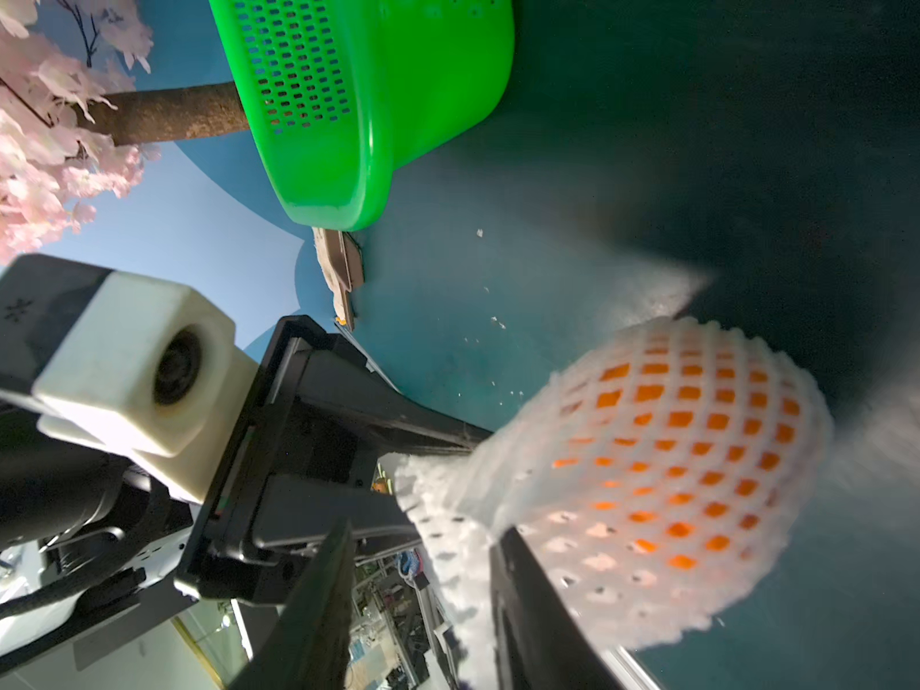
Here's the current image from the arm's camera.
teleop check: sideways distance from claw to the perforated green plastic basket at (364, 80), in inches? My estimate is 0.7 in left.
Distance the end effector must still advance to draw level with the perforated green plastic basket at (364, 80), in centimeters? That'd be 9.8 cm.
